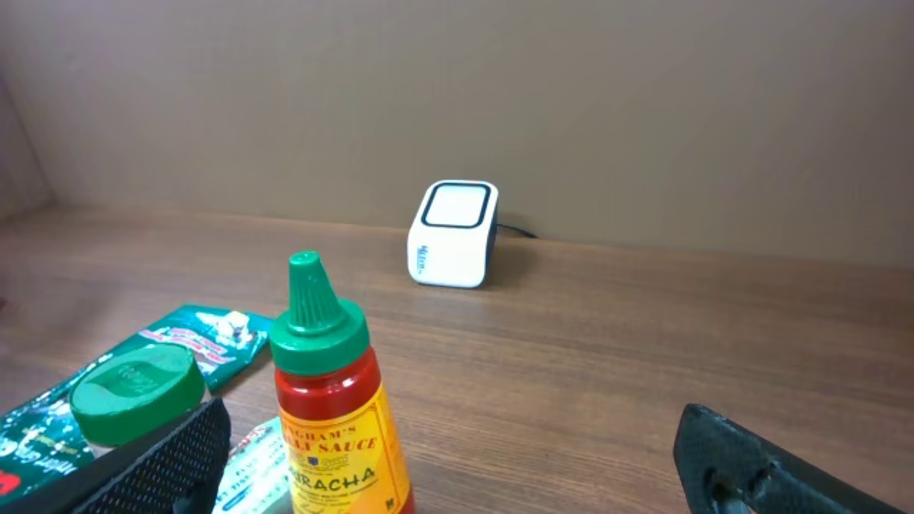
### Which is nearer the fingertip pads, the bottle @ (347, 461) or the green packet @ (46, 451)? Tell me briefly.
It's the bottle.

### Lateral offset, tool tip to the package @ (254, 477)? [millimeters] Tell me briefly.
I'd say 113 millimetres to the left.

### From this vantage point, how far off is the package @ (254, 477)? [millimeters] Tell me briefly.
It's 261 millimetres away.

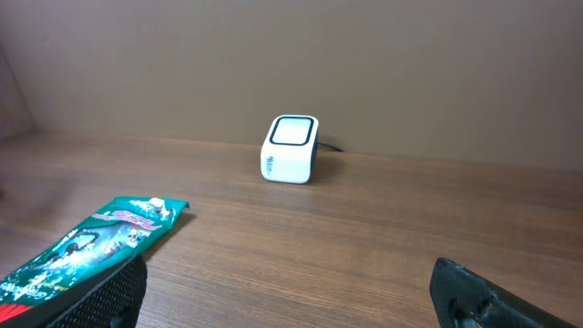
### Lateral offset, tool tip to the green packet @ (122, 230)? [millimeters] Tell me briefly.
I'd say 225 millimetres to the left.

### From this vantage point, how far off is the green packet @ (122, 230)? [millimeters] Tell me briefly.
It's 394 millimetres away.

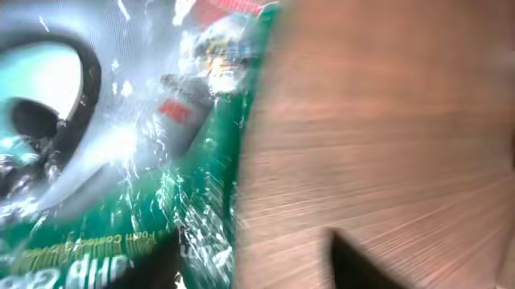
### Lateral offset, tool tip to the green packet @ (65, 253)? [millimeters] Tell me briefly.
I'd say 81 millimetres to the left.

### From this vantage point, how far off is the package @ (129, 75)? [millimeters] Tell me briefly.
It's 111 millimetres away.

